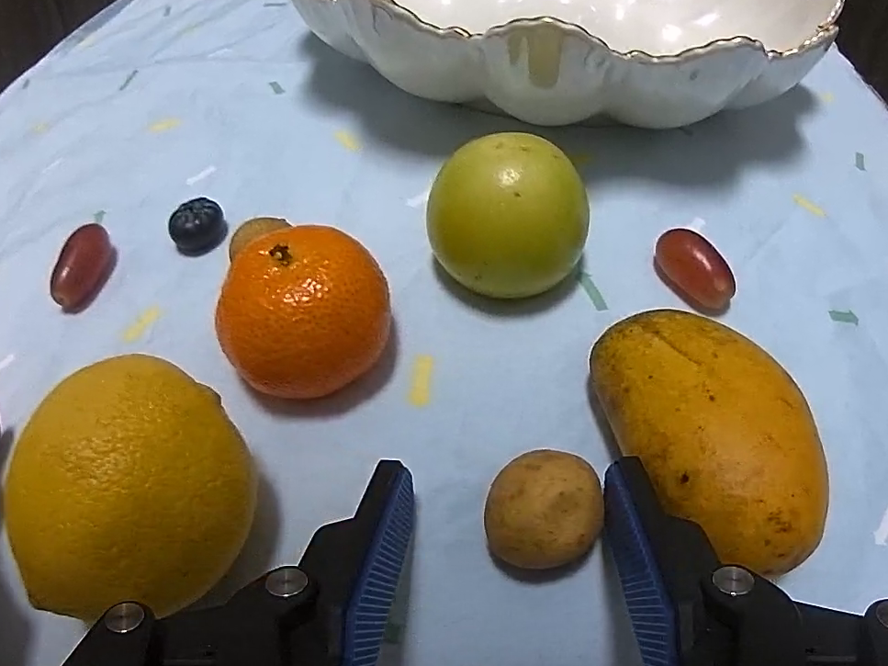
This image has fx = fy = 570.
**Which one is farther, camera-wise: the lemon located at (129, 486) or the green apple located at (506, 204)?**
the green apple

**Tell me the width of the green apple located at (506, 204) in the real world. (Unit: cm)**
4.6 centimetres

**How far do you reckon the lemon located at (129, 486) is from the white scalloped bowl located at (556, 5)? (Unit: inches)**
13.4 inches

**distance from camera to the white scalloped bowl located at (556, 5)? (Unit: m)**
0.314 metres

